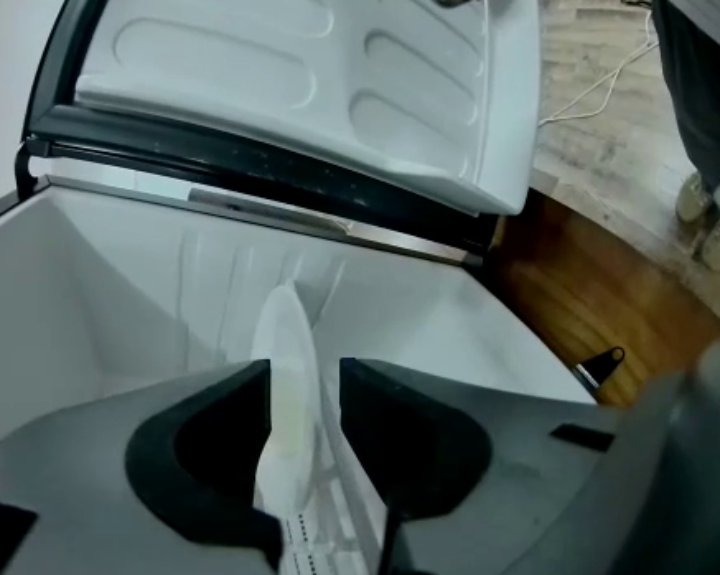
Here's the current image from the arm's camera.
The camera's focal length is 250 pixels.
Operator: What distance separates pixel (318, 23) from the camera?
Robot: 5.4 in
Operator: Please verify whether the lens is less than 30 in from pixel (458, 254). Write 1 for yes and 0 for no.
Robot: 1
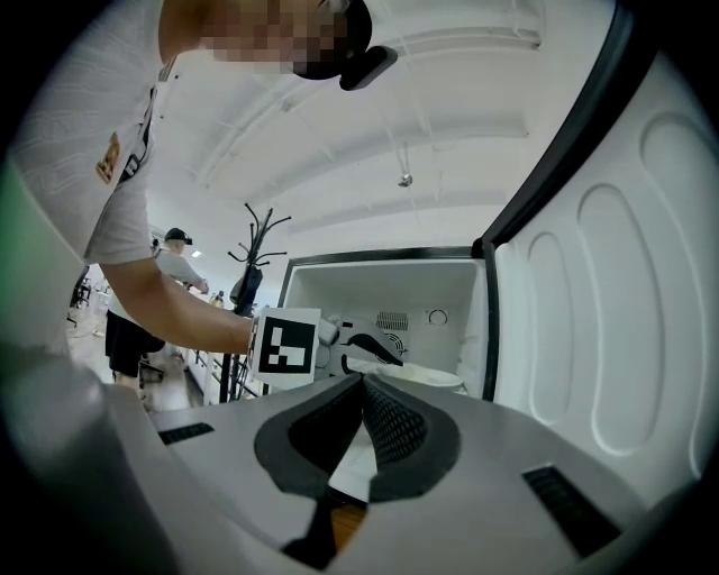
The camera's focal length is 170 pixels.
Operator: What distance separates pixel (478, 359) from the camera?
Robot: 7.9 in
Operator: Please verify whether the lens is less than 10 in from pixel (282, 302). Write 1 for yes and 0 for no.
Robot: 0
